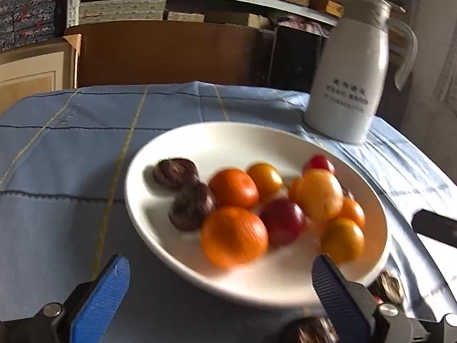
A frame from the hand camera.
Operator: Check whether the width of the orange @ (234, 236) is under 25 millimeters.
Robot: No.
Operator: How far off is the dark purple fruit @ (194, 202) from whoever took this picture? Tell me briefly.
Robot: Roughly 193 millimeters.
